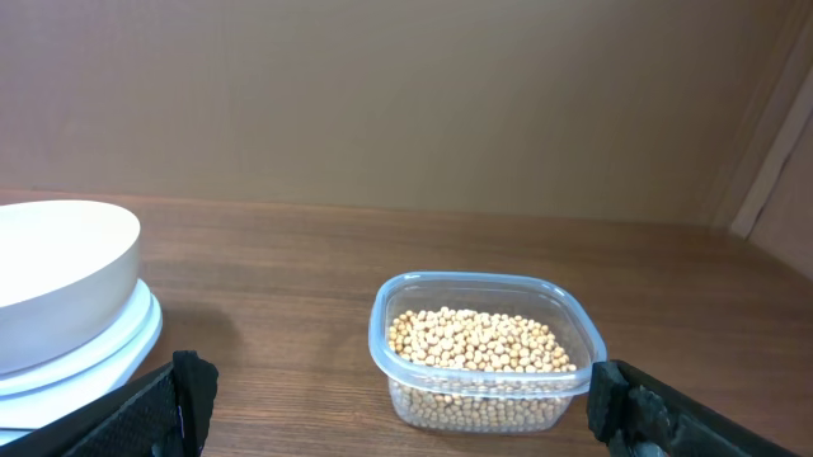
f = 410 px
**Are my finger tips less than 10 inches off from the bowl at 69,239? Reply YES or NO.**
NO

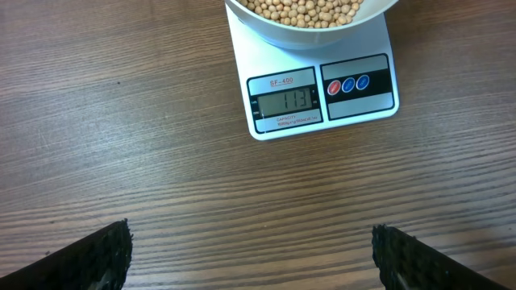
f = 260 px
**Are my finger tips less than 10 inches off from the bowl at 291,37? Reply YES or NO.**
YES

